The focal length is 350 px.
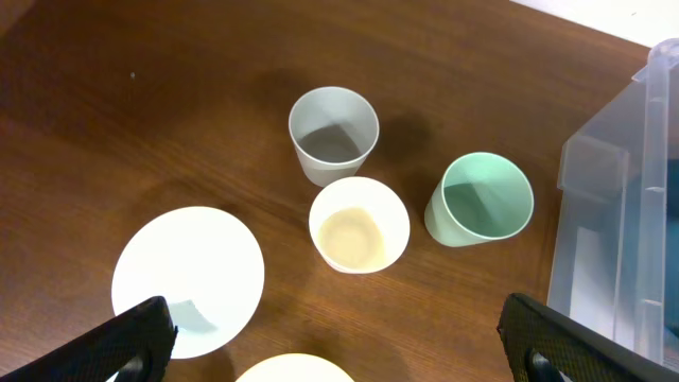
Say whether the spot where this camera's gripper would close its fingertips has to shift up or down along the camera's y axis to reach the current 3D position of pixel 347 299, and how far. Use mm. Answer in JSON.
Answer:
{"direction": "down", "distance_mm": 69}

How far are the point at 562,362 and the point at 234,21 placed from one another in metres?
0.480

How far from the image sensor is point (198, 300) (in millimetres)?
315

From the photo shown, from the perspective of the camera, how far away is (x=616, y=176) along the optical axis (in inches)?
11.19

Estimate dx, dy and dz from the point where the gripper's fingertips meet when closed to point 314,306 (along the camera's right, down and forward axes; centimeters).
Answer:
(-2.3, 7.4, 22.8)

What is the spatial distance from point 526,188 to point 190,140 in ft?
1.099

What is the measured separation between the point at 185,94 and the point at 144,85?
0.049 metres

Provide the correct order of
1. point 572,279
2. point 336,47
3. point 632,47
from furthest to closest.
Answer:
point 632,47 > point 336,47 > point 572,279

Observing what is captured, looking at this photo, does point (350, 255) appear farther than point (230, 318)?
Yes

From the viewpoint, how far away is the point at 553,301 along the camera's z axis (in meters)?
0.335

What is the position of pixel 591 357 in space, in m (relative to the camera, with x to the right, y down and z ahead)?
(0.047, 0.031, 0.063)

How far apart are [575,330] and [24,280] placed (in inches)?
16.47

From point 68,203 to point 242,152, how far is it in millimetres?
177

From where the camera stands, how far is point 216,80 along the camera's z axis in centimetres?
40.4

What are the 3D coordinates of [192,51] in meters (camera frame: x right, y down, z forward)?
(-0.179, -0.170, 0.415)

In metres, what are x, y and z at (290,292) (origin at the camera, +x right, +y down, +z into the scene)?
(-0.047, 0.095, 0.326)

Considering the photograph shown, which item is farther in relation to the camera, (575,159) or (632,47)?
(632,47)

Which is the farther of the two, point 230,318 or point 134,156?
point 134,156

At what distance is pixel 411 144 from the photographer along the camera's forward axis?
392 millimetres

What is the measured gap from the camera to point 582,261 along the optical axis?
31.4 cm

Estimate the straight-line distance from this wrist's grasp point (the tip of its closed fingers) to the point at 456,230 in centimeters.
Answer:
21.2

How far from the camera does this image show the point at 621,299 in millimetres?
233

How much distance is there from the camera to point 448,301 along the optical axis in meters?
0.333

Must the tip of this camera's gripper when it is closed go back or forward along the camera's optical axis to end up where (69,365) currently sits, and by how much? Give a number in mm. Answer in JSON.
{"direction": "back", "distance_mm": 35}

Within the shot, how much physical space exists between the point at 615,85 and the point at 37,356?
69.7cm

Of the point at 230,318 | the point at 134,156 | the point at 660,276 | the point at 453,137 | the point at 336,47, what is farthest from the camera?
the point at 336,47

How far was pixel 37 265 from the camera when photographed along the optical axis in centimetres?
31.7
